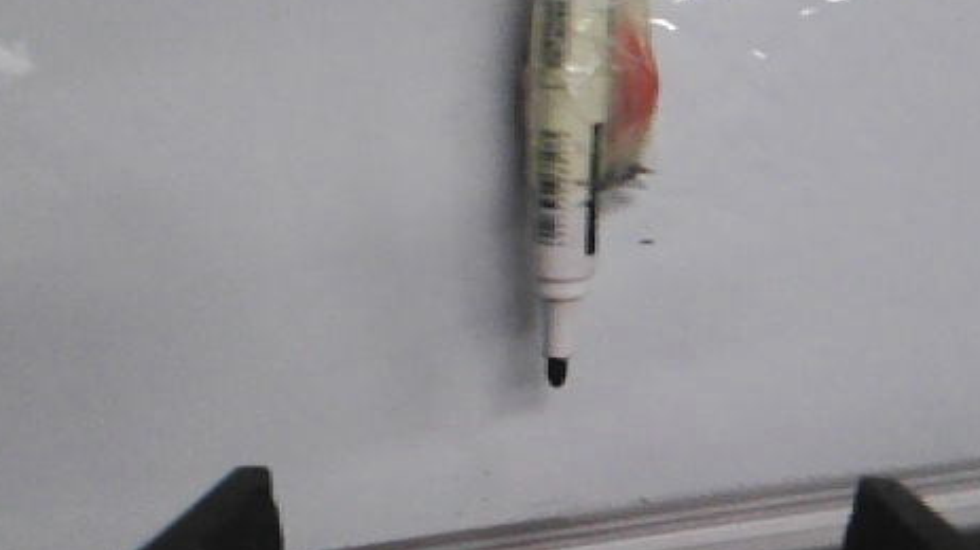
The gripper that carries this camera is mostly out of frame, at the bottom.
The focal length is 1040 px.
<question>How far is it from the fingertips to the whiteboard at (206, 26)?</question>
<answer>149 mm</answer>
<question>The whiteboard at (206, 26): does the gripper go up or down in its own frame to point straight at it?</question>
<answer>up</answer>
